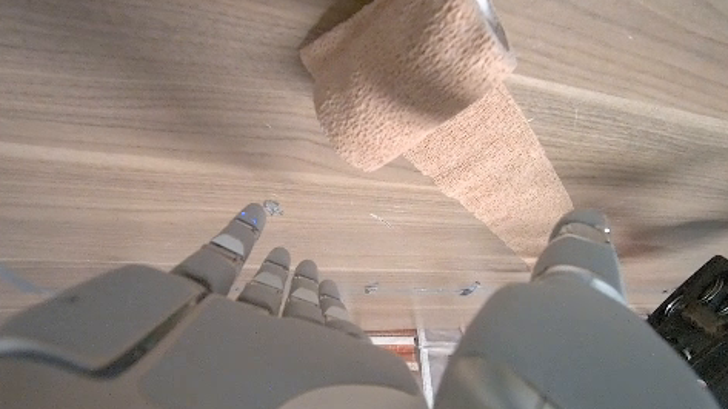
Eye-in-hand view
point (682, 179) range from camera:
316mm
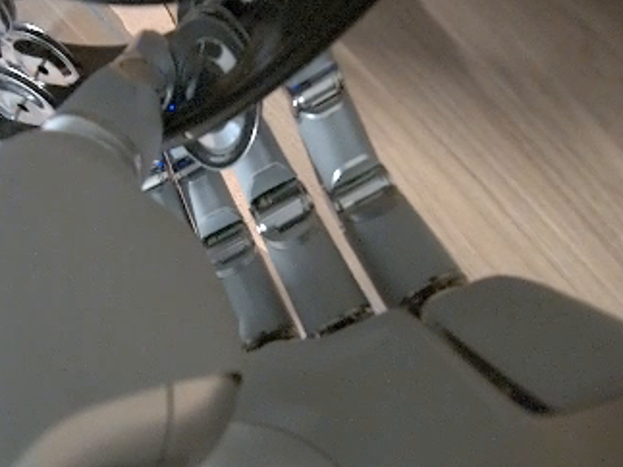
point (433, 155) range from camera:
195mm
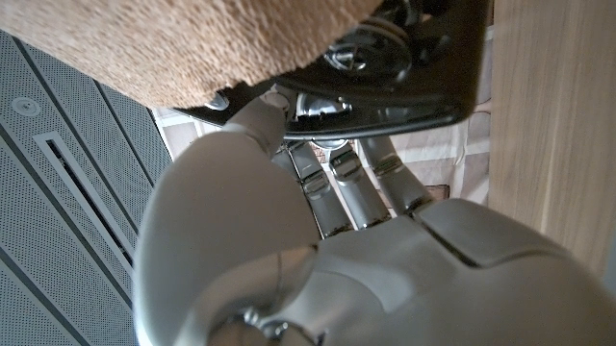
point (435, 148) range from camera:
448mm
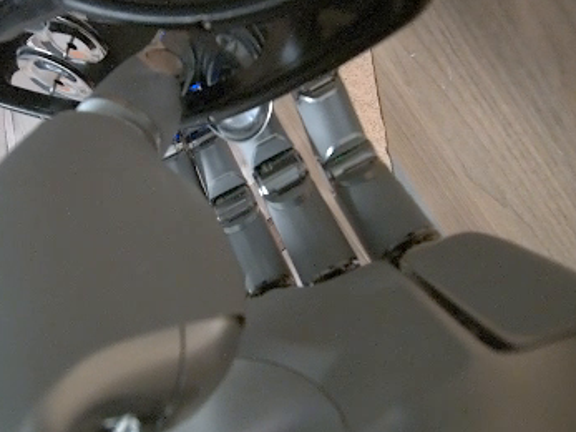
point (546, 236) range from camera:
230mm
